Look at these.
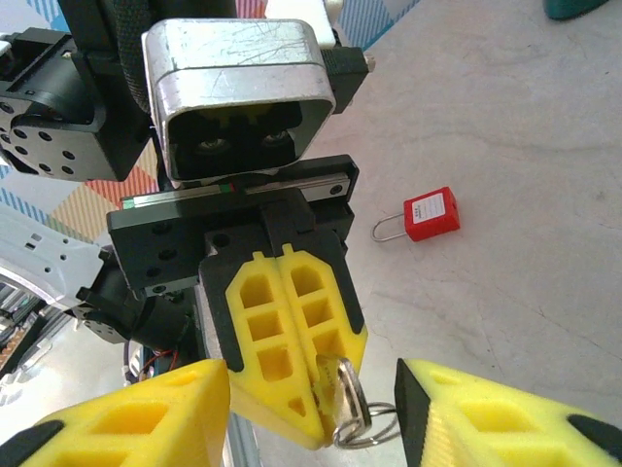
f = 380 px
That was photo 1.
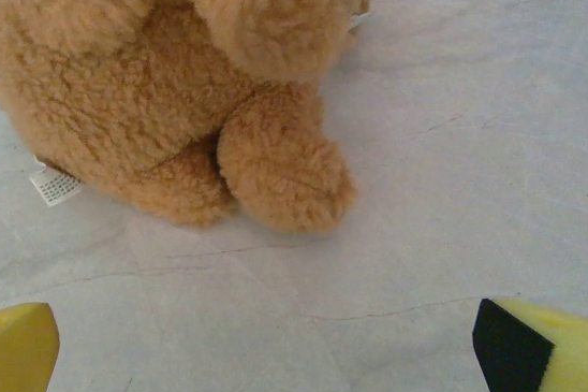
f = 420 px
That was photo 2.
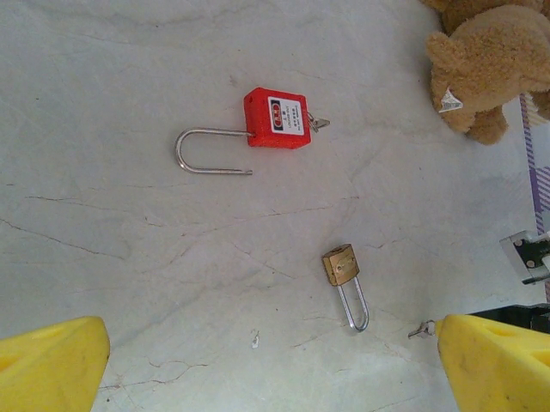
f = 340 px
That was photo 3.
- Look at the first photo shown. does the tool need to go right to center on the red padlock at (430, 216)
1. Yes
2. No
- 1
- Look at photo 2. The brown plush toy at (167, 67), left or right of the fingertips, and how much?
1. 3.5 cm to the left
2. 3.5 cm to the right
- 1
